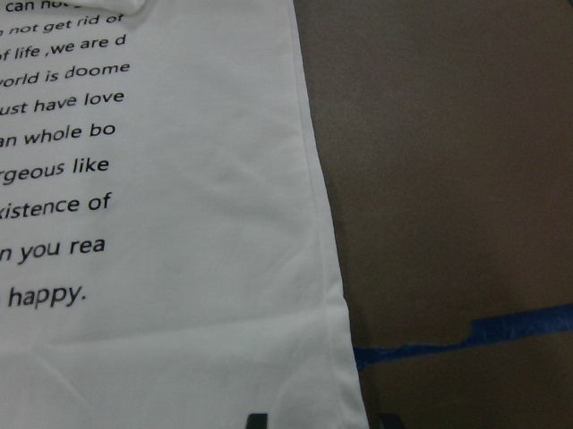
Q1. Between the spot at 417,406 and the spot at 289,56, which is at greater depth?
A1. the spot at 289,56

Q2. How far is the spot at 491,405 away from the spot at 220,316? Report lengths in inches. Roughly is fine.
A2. 4 inches

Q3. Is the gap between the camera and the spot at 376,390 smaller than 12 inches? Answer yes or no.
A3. yes

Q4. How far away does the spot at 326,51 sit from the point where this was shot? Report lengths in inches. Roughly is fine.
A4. 9 inches

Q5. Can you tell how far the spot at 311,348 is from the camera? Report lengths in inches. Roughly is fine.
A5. 7 inches

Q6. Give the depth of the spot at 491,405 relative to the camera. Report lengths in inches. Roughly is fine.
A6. 6 inches

